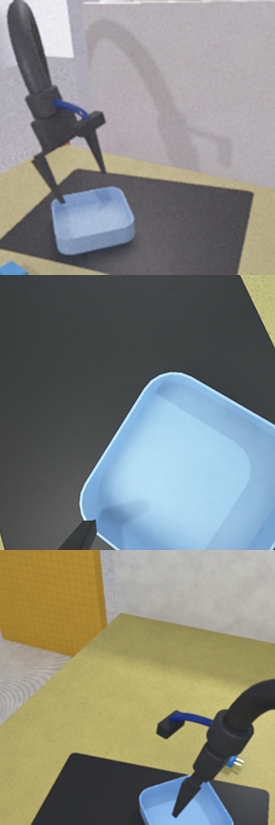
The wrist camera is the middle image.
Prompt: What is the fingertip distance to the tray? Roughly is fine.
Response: About 3 in.

